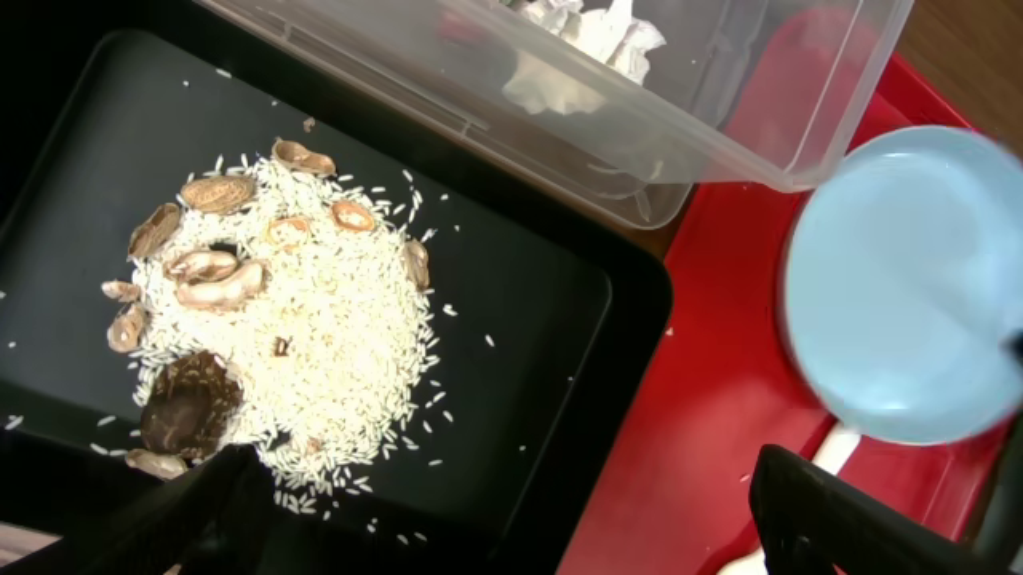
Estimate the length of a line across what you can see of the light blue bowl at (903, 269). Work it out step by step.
Actual size ≈ 19.0 cm
Opposite edges: (903, 131), (903, 443)
Size in pixels = 443 - 131 = 312 px
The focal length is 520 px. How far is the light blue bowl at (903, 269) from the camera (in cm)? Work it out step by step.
Depth = focal length × actual size / size in pixels = 520 × 19.0 / 312 = 31.7 cm
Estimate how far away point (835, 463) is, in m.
0.321
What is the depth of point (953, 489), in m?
0.357
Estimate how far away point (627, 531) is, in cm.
28.8
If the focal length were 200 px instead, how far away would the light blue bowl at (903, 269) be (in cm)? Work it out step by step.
Depth = focal length × actual size / size in pixels = 200 × 19.0 / 312 = 12.2 cm
